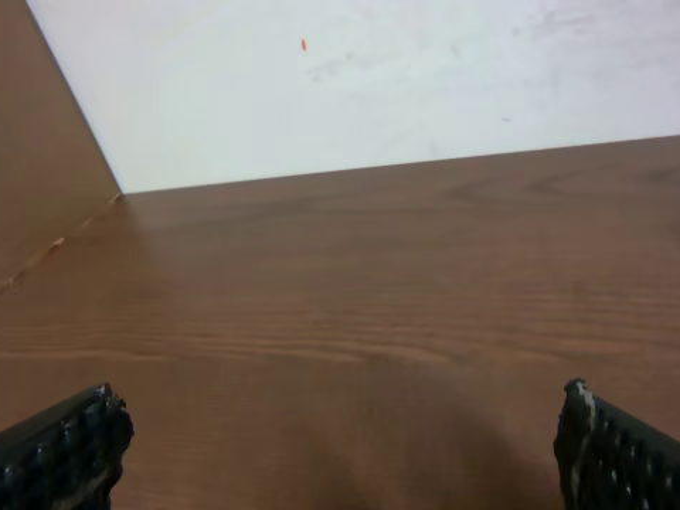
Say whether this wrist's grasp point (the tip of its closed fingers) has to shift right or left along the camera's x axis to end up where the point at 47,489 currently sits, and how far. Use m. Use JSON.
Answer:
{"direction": "left", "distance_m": 0.049}

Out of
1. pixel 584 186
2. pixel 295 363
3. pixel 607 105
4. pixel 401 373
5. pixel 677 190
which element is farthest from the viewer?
pixel 607 105

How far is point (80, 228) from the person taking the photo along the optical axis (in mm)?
653

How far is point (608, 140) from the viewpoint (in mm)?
543

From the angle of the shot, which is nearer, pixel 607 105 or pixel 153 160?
pixel 607 105

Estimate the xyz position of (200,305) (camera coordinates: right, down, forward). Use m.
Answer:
(-0.129, 0.047, 0.429)

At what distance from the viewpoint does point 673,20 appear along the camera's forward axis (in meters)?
0.464

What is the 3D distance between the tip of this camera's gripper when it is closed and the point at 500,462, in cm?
18.9

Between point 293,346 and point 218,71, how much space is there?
0.405m

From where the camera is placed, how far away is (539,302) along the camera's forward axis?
1.120 feet

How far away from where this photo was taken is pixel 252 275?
454 millimetres

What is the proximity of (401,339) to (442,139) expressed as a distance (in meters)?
0.333

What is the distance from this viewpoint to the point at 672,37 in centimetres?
47.2

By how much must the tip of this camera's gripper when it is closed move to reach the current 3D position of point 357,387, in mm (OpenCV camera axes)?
(11, 55, 213)

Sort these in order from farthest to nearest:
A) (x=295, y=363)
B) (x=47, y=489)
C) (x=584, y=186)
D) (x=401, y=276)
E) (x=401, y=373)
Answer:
(x=584, y=186) > (x=401, y=276) > (x=295, y=363) > (x=401, y=373) > (x=47, y=489)

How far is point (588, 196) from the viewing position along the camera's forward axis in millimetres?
453

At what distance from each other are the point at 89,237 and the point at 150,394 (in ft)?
1.198

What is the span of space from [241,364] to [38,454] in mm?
283

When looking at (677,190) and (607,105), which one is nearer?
(677,190)

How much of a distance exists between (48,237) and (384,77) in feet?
1.581

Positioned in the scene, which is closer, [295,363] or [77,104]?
[295,363]

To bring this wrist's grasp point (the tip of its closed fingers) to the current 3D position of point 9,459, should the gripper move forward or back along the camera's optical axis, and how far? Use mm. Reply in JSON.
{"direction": "back", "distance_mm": 28}

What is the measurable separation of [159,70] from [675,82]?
61.9 centimetres

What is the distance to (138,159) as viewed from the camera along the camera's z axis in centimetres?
69.4

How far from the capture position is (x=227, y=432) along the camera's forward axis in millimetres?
298

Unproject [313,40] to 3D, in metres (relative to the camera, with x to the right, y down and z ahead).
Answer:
(-0.031, -0.256, 0.547)

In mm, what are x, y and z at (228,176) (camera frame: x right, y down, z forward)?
(-163, -115, 678)
